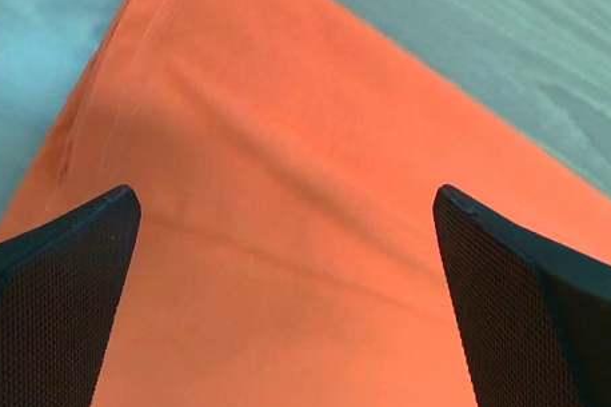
**Question:** What is the Euclidean distance from the gripper fingertips to the fabric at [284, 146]? Round it.
**Answer:** Approx. 8 cm.

